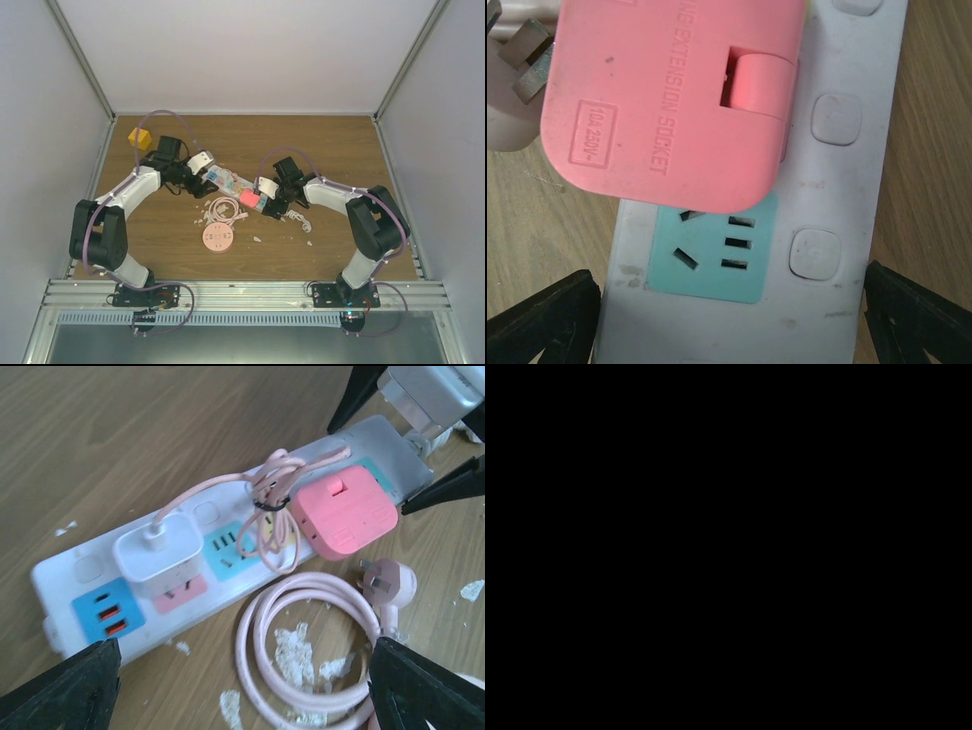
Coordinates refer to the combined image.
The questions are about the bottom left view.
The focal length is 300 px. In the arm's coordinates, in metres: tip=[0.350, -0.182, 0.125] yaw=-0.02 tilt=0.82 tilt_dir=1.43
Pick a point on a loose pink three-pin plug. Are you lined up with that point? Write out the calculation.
Loose pink three-pin plug: at (386, 582)
Going straight down, the gripper lands at: (222, 661)
Error right in the picture ≈ 0.114 m
Error up in the picture ≈ 0.051 m
Picture right, in the arm's axes = (cos(yaw), sin(yaw)) = (cos(-0.02), sin(-0.02)) = (1.000, -0.020)
Picture up, in the arm's axes = (-sin(yaw), cos(yaw)) = (0.020, 1.000)
Move = error right × picture right + error up × picture up = 0.114 × (1.000, -0.020) + 0.051 × (0.020, 1.000) = (0.115, 0.049) m
Goal = tip + move = (0.350, -0.182) + (0.115, 0.049) = (0.465, -0.133) m
Distance to move = √(0.115² + 0.049²) = 0.125 m
Lined up (within 0.02 m)? 0.125 ≥ 0.02, so no
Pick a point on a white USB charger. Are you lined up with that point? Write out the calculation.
White USB charger: at (158, 552)
Going straight down, the gripper lands at: (222, 661)
Error right in the picture ≈ -0.037 m
Error up in the picture ≈ 0.051 m
Picture right, in the arm's axes = (cos(yaw), sin(yaw)) = (cos(-0.02), sin(-0.02)) = (1.000, -0.020)
Picture up, in the arm's axes = (-sin(yaw), cos(yaw)) = (0.020, 1.000)
Move = error right × picture right + error up × picture up = -0.037 × (1.000, -0.020) + 0.051 × (0.020, 1.000) = (-0.036, 0.052) m
Goal = tip + move = (0.350, -0.182) + (-0.036, 0.052) = (0.314, -0.130) m
Distance to move = √((-0.036)² + 0.052²) = 0.063 m
Lined up (within 0.02 m)? 0.063 ≥ 0.02, so no
